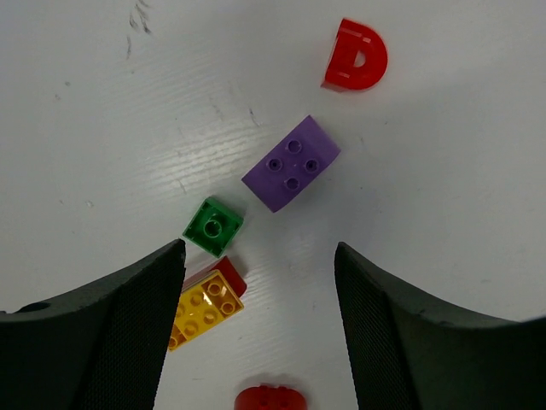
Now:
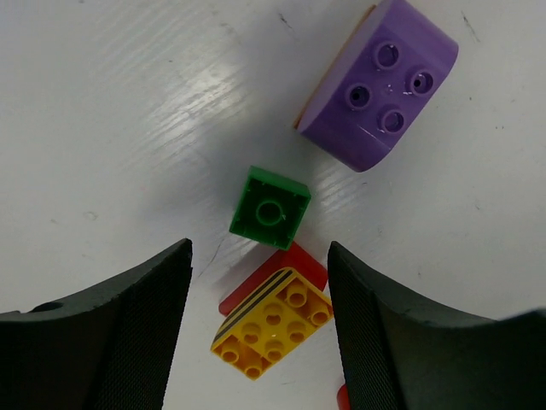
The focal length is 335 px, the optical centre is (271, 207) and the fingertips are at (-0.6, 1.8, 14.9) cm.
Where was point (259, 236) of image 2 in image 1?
[202, 243]
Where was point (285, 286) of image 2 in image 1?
[209, 279]
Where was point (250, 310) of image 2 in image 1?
[182, 294]
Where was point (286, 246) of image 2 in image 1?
[218, 254]
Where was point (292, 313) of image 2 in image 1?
[209, 301]
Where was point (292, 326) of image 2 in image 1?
[207, 311]
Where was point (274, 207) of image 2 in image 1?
[216, 225]
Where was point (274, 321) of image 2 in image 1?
[195, 303]
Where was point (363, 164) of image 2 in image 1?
[274, 207]
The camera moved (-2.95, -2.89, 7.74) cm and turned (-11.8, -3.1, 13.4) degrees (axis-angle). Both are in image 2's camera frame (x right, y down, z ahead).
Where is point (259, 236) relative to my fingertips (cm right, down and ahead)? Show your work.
Match in image 1: (202, 243)
Lens distortion: small
With the camera's turn undone = (202, 243) rotated by (11.8, 3.1, -13.4) degrees = (223, 187)
Parallax in y = 187 - 236 = -49 px
Pixels from centre = 187 - 207 = -20 px
Depth = (focal length * move down - pixels from centre * move ahead) / parallax = (335 * (-2.89) - (-20) * 7.74) / (-49) = (-968.15 - (-154.8)) / (-49) = -813.35 / (-49) = 16.6 cm
Right of the camera = (x - centre x) * depth / focal length = (259 - 271) * 16.6 / 335 = -0.6 cm
Down from the camera = (y - centre y) * depth / focal length = (236 - 207) * 16.6 / 335 = 1.4 cm
Offset = (right, down, depth) - fingertips = (-0.6, 1.4, 16.6) - (-0.6, 1.8, 14.9) = (0.0, -0.4, 1.7) cm
Between the fingers? maybe
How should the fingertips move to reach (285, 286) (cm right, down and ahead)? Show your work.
Match in image 1: (209, 279)
Lens distortion: small
With the camera's turn undone = (209, 279) rotated by (11.8, 3.1, -13.4) degrees = (239, 219)
Parallax in y = 219 - 286 = -67 px
Pixels from centre = 219 - 207 = 12 px
Depth = (focal length * move down - pixels from centre * move ahead) / parallax = (335 * (-2.89) - 12 * 7.74) / (-67) = (-968.15 - 92.88) / (-67) = -1061.03 / (-67) = 15.8 cm
Right of the camera = (x - centre x) * depth / focal length = (285 - 271) * 15.8 / 335 = 0.7 cm
Down from the camera = (y - centre y) * depth / focal length = (286 - 207) * 15.8 / 335 = 3.7 cm
Offset = (right, down, depth) - fingertips = (0.7, 3.7, 15.8) - (-0.6, 1.8, 14.9) = (1.3, 1.9, 0.9) cm
Between the fingers? no
